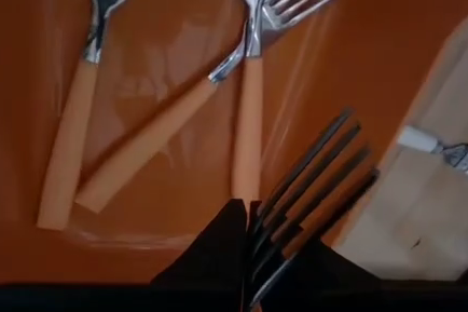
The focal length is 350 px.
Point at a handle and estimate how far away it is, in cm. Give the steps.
Position in the image: (59, 188)
Endpoints: (54, 141), (83, 148)
Apparent span = sqrt((83 - 54)**2 + (148 - 141)**2) = 30 px
Physical span ~ 1.6 cm
Depth = focal length * physical span / apparent span = 350 * 1.6 / 30 = 18.7 cm
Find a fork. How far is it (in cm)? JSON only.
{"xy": [467, 157], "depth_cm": 29.6}
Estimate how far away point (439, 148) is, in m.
0.284
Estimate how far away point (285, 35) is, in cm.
19.8
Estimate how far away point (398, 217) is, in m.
0.320
